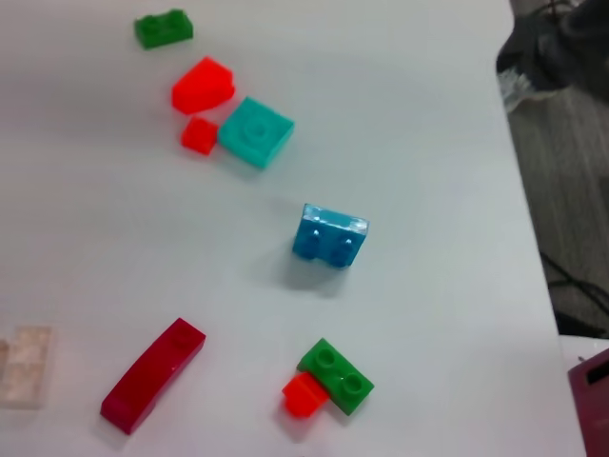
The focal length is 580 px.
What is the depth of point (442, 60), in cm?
38.9
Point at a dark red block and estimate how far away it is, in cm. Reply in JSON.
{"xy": [153, 374], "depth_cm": 23.9}
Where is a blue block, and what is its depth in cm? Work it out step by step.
Position in the image: (330, 237)
Edge pixels: (298, 229), (360, 246)
Span in pixels = √((360 - 298)² + (246 - 229)²) = 64 px
Actual span ≈ 3.1 cm
Depth = focal length · actual span / span in pixels = 580 · 3.1 / 64 = 28.1 cm
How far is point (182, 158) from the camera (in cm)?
31.1
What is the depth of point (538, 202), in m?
1.369
